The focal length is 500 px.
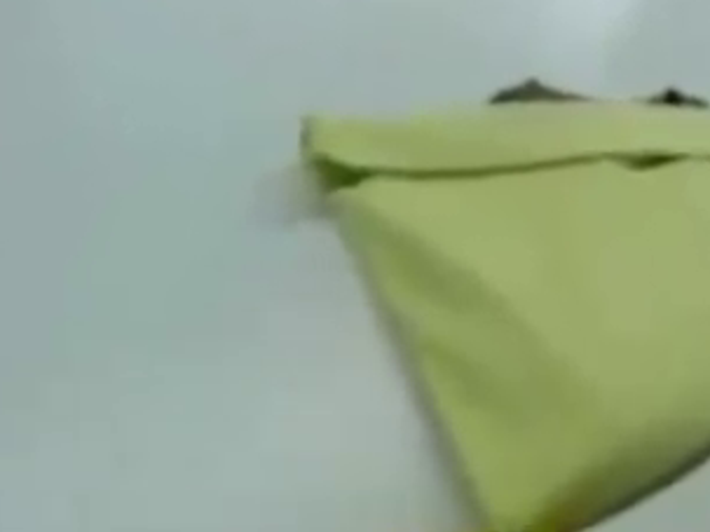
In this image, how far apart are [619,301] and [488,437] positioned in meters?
0.072

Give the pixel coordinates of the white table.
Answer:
(38, 291)

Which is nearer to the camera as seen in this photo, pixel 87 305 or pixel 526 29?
pixel 87 305

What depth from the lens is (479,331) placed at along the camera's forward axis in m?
0.144

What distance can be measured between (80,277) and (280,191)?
0.086m

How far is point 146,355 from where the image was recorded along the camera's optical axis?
149 millimetres

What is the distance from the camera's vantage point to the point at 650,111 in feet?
0.814

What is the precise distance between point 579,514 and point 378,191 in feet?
0.429

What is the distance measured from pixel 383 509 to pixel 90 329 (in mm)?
113

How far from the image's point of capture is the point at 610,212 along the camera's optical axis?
189 mm

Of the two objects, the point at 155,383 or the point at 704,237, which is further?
the point at 704,237

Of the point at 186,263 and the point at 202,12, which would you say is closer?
the point at 186,263

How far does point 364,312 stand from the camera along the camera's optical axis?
0.527ft

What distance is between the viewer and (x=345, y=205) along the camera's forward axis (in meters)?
0.185

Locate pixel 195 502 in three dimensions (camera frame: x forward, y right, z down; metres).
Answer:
(0.119, -0.047, 0.060)

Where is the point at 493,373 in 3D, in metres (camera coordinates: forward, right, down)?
(0.134, 0.039, 0.030)

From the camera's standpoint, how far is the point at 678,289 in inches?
6.27

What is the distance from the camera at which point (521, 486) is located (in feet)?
0.365
